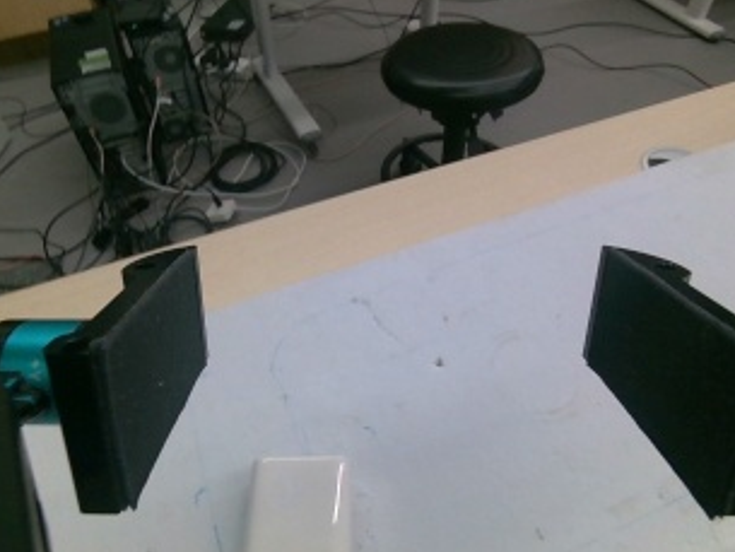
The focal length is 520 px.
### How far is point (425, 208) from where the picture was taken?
41.7 centimeters.

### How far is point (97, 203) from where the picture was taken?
143.5 centimeters.

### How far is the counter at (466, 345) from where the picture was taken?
32.0 centimeters.

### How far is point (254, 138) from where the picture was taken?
162.0 centimeters.

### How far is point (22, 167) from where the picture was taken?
154.5 centimeters.

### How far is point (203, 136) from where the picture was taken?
157.3 centimeters.

